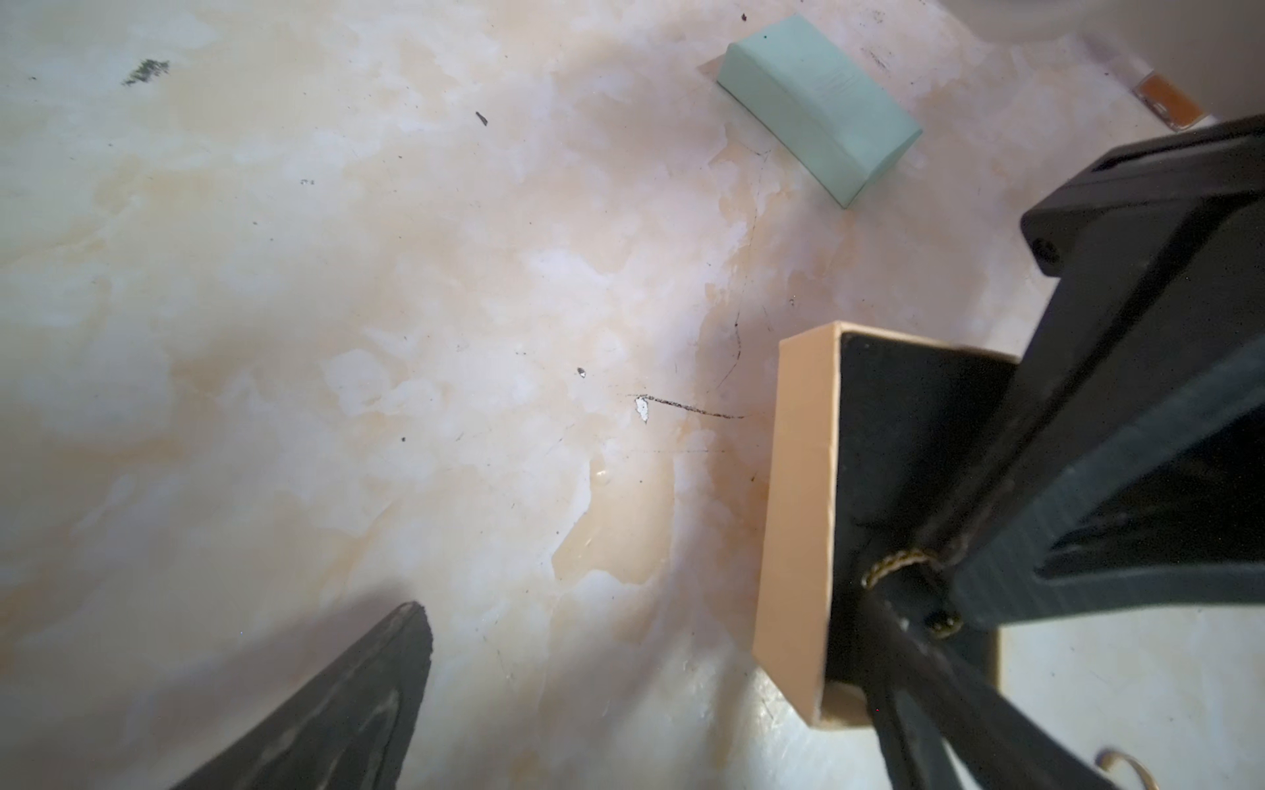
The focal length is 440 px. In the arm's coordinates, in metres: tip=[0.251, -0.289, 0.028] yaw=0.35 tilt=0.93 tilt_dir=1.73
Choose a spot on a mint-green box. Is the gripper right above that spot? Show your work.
Mint-green box: pixel (817, 103)
Spot straight below the gripper: (619, 622)
Gap right in the picture ≈ 0.077 m
Gap up in the picture ≈ 0.179 m
Picture right, in the arm's axes = (cos(yaw), sin(yaw)) = (cos(0.35), sin(0.35)) = (0.939, 0.343)
Picture up, in the arm's axes = (-sin(yaw), cos(yaw)) = (-0.343, 0.939)
Move = gap right × picture right + gap up × picture up = 0.077 × (0.939, 0.343) + 0.179 × (-0.343, 0.939) = (0.011, 0.194) m
New position = tip + move = (0.251, -0.289) + (0.011, 0.194) = (0.262, -0.095) m
Length of the move = √(0.011² + 0.194²) = 0.194 m
Lined up (within 0.02 m)? 0.194 ≥ 0.02, so no
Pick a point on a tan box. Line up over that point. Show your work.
Tan box: pixel (796, 513)
Spot straight below the gripper: (619, 622)
Gap right in the picture ≈ 0.036 m
Gap up in the picture ≈ 0.022 m
Picture right, in the arm's axes = (cos(yaw), sin(yaw)) = (cos(0.35), sin(0.35)) = (0.939, 0.343)
Picture up, in the arm's axes = (-sin(yaw), cos(yaw)) = (-0.343, 0.939)
Move = gap right × picture right + gap up × picture up = 0.036 × (0.939, 0.343) + 0.022 × (-0.343, 0.939) = (0.026, 0.033) m
New position = tip + move = (0.251, -0.289) + (0.026, 0.033) = (0.277, -0.256) m
Length of the move = √(0.026² + 0.033²) = 0.042 m
Already lined up (within 0.02 m)? 0.042 ≥ 0.02, so no
